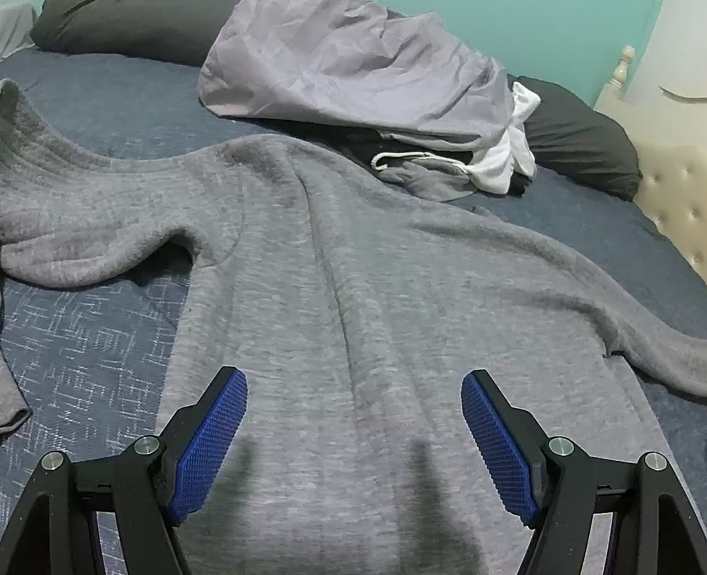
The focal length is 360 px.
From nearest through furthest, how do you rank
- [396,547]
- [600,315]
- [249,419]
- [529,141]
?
[396,547] → [249,419] → [600,315] → [529,141]

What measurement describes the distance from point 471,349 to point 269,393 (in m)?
0.153

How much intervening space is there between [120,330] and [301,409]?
0.115 meters

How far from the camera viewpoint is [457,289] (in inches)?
11.98

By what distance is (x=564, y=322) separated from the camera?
0.317 m

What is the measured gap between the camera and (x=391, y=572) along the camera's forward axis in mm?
130

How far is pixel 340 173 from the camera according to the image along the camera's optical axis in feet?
1.193

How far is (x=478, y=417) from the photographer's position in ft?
0.322

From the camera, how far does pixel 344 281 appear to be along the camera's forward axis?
237mm

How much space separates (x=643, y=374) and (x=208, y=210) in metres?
0.513

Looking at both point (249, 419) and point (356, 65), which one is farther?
point (356, 65)

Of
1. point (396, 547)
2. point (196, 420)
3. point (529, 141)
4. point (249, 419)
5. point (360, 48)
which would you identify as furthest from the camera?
point (529, 141)

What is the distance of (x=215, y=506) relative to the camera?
13.2 cm

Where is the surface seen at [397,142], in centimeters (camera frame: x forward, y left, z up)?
(46.9, -6.2, 20.1)

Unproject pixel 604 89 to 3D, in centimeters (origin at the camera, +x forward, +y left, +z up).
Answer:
(101.3, -100.8, 77.5)

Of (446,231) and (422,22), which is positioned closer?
(446,231)

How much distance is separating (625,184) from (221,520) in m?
1.273

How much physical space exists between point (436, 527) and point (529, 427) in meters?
0.113

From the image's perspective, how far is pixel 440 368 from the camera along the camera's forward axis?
9.28 inches

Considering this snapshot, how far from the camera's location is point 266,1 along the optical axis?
0.418m

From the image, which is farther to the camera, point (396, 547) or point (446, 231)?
point (446, 231)

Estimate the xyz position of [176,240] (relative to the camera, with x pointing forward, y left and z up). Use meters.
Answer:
(0.212, 0.115, 0.029)

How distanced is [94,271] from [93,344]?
51 mm
